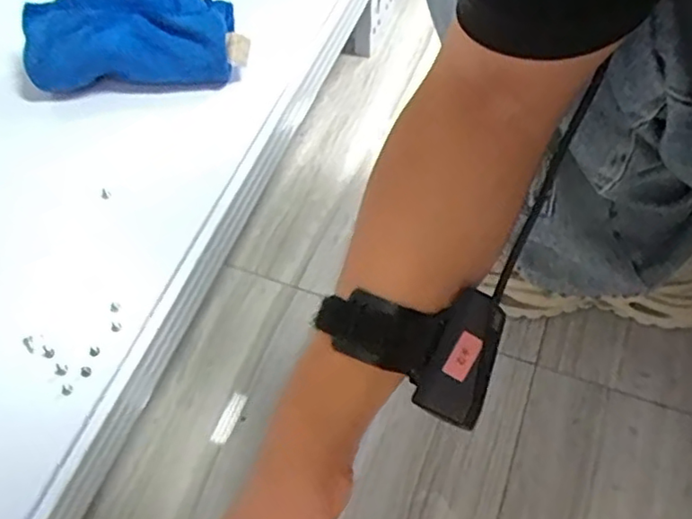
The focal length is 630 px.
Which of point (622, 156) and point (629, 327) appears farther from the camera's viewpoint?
point (629, 327)

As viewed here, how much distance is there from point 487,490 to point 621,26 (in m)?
0.40

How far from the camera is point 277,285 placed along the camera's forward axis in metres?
0.67

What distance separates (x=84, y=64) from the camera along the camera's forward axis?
1.994 ft

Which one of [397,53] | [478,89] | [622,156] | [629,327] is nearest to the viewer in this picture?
[478,89]

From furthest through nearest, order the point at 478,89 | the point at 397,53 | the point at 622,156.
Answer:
the point at 397,53
the point at 622,156
the point at 478,89

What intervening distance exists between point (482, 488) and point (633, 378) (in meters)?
0.19

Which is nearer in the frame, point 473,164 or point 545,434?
point 473,164

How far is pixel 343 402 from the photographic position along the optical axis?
34.1 centimetres

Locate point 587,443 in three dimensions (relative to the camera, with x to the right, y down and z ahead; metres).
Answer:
(0.218, 0.166, 0.563)

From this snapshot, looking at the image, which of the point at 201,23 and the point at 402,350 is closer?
the point at 402,350

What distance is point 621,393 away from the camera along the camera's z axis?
58.7 centimetres

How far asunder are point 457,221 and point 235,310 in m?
0.37

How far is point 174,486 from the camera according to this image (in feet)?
1.84

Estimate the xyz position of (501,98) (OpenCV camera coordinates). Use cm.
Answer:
(8.0, -8.3, 32.3)

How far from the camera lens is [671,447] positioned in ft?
1.84

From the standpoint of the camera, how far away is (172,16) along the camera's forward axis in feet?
1.91

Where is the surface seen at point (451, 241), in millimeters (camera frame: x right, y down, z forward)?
(55, -10, 332)

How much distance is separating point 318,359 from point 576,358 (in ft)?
1.17

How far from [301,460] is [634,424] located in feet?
1.25

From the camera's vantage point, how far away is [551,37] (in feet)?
0.98

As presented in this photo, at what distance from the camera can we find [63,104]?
0.63m

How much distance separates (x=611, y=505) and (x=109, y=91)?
59.9 cm
